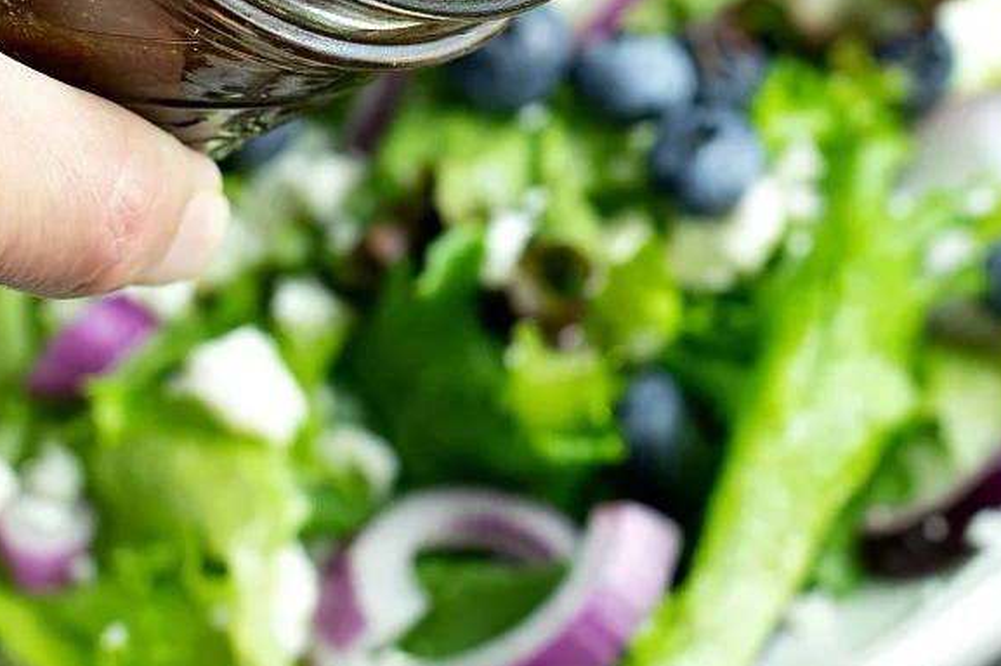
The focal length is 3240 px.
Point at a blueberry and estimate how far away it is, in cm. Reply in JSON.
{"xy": [663, 441], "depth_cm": 36.3}
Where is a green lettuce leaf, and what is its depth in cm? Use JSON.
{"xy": [785, 448], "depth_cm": 35.5}
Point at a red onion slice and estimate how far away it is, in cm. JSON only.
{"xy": [503, 661], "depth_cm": 34.6}
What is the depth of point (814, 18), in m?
0.400
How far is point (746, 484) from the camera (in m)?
0.354
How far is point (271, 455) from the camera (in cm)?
35.4
